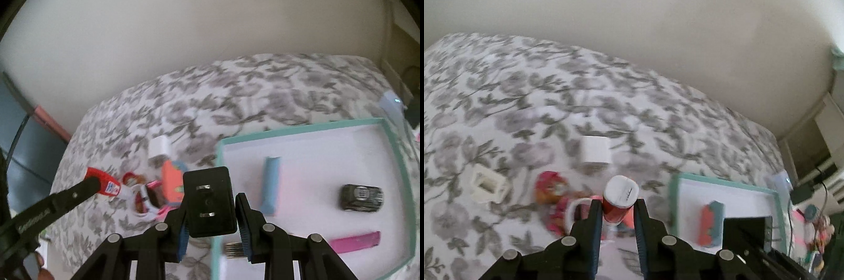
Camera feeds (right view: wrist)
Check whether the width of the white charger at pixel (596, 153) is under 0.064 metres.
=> yes
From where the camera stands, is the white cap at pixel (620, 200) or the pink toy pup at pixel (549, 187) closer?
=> That's the white cap.
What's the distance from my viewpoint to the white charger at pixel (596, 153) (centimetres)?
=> About 25.8 centimetres.
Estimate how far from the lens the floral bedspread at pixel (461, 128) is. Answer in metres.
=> It's roughly 0.242 metres from the lens.
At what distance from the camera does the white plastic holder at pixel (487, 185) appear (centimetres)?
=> About 21.1 centimetres.
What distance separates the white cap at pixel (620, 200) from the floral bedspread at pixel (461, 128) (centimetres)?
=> About 30.5 centimetres apart.
